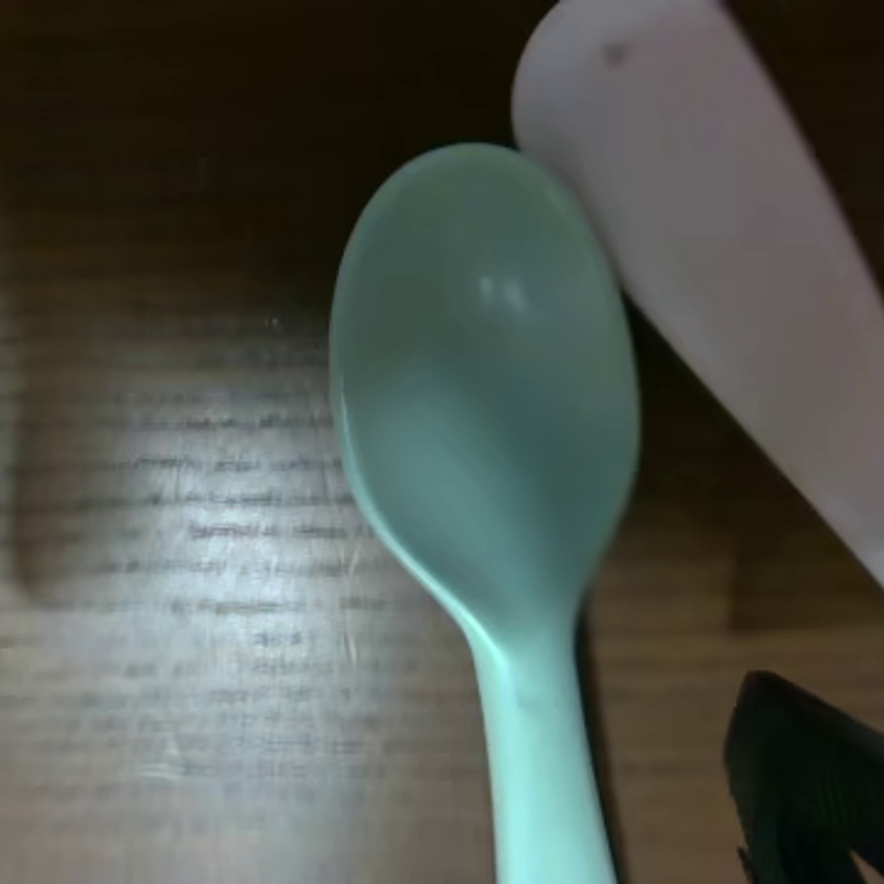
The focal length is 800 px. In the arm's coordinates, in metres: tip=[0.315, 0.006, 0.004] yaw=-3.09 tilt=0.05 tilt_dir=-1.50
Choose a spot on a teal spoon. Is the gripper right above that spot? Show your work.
Teal spoon: pixel (482, 352)
Where the gripper would land: (336, 642)
Offset right in the picture ≈ 0.015 m
Offset up in the picture ≈ 0.045 m
Picture right, in the arm's axes = (cos(yaw), sin(yaw)) = (cos(-3.09), sin(-3.09)) = (-0.999, -0.052)
Picture up, in the arm's axes = (-sin(yaw), cos(yaw)) = (0.052, -0.999)
Move = offset right * picture right + offset up * picture up = 0.015 * (-0.999, -0.052) + 0.045 * (0.052, -0.999) = (-0.013, -0.046) m
Goal = tip + move = (0.315, 0.006) + (-0.013, -0.046) = (0.302, -0.040) m
Length of the move = sqrt((-0.013)^2 + (-0.046)^2) = 0.048 m
Lined up (within 0.02 m)? 0.048 >= 0.02, so no
